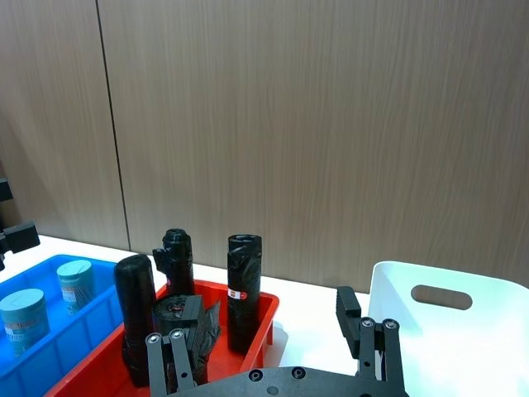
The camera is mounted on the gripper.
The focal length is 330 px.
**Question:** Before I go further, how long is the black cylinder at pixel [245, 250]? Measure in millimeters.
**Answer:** 164 millimeters

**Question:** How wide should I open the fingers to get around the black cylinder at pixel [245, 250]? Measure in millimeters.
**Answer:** 41 millimeters

